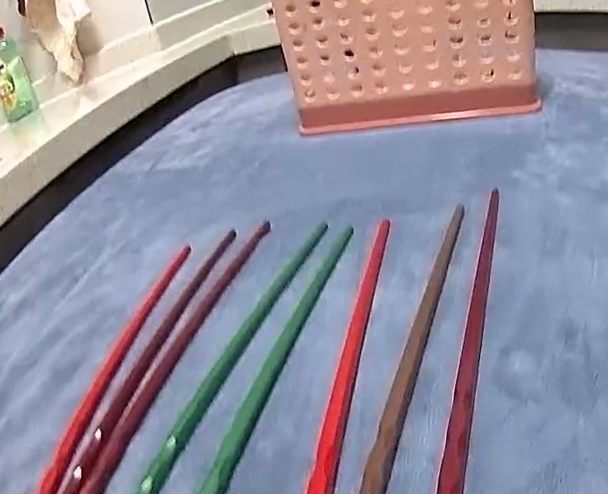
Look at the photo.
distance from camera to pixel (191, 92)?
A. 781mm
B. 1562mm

A

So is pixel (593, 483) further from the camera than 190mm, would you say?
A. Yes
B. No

B

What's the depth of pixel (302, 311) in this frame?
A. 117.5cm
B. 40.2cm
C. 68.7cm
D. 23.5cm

D

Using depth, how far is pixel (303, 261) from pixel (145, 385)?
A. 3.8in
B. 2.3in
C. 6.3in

A

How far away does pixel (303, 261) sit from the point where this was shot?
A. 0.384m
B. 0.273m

B

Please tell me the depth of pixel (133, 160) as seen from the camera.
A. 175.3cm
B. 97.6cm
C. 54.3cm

C

